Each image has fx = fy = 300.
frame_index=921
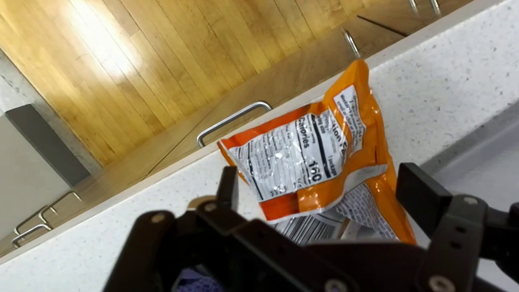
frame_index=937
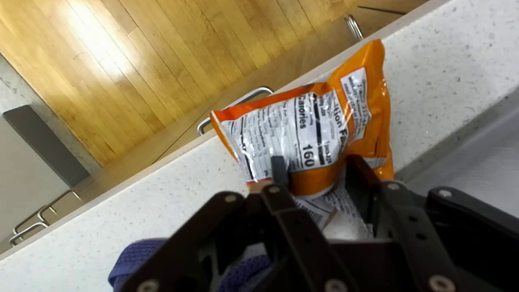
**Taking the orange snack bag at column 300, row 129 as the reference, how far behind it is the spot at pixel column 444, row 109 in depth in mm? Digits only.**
29

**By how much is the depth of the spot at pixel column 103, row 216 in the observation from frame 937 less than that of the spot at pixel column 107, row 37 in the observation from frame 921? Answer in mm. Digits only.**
849

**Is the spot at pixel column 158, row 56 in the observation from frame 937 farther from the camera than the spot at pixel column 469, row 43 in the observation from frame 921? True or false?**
true

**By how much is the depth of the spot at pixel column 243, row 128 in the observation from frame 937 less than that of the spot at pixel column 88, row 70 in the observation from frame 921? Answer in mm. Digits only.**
1032

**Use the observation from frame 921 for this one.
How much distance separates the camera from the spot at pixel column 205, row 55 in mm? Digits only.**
1076

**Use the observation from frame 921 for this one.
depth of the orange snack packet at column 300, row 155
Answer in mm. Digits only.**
173

